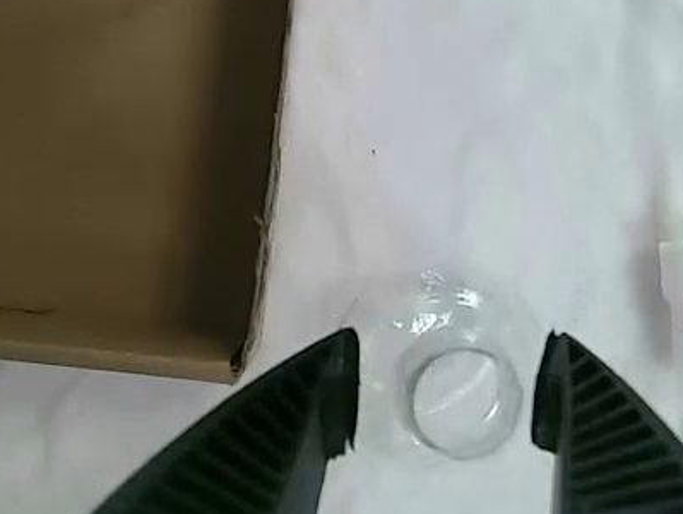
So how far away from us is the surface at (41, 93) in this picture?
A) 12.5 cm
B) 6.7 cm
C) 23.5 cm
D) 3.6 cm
C

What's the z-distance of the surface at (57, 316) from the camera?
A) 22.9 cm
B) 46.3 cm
A

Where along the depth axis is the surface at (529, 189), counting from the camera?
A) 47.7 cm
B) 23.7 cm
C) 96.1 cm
B

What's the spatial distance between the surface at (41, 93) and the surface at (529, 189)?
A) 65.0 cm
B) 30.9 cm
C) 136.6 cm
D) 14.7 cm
D

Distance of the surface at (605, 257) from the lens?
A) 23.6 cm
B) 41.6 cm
A

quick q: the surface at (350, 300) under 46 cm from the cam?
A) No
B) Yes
B

